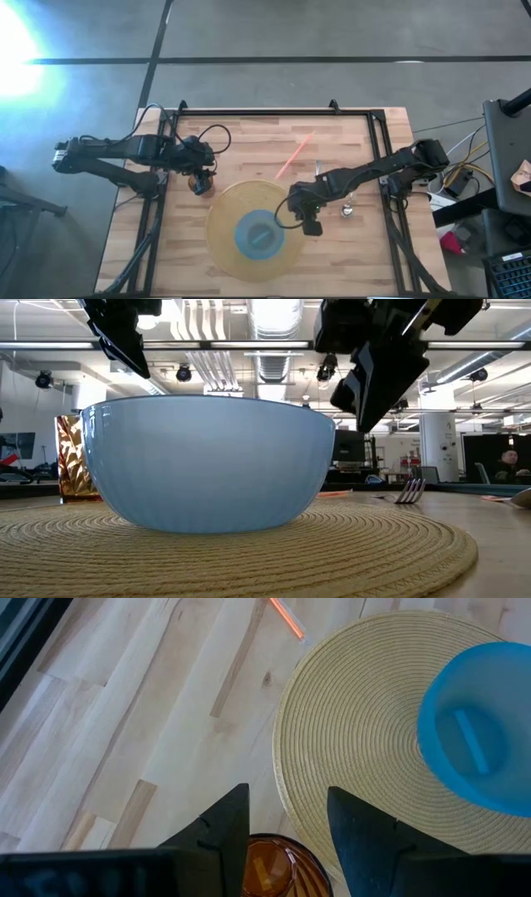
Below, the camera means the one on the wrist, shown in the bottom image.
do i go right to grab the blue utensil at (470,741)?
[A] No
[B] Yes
[B] Yes
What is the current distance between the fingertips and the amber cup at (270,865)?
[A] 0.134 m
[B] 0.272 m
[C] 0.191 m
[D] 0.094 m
[C] 0.191 m
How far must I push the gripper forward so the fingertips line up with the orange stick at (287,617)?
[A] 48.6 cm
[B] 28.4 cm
[B] 28.4 cm
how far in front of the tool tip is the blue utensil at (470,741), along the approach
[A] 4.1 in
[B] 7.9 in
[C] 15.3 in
[B] 7.9 in
